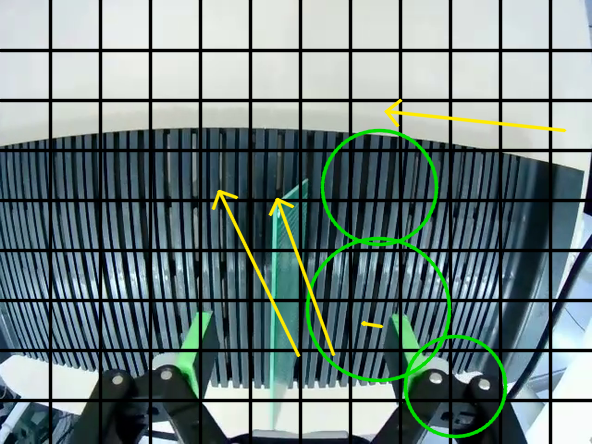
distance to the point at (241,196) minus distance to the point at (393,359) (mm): 59
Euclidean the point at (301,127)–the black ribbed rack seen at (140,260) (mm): 128
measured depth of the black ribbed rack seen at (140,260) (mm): 188
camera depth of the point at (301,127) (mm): 194
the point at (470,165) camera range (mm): 183
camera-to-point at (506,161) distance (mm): 184
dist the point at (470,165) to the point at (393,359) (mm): 131
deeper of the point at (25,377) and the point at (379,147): point at (25,377)
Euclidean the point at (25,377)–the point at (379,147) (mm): 394
